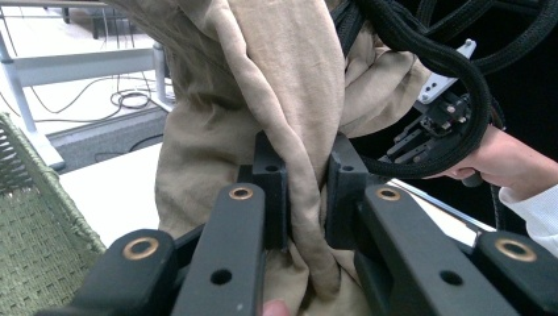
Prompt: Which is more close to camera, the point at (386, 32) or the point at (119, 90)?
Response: The point at (386, 32), it seems.

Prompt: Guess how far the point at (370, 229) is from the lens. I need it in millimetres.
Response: Depth: 73 mm.

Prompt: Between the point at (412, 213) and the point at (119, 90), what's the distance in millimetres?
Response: Around 2243 mm, point to point.

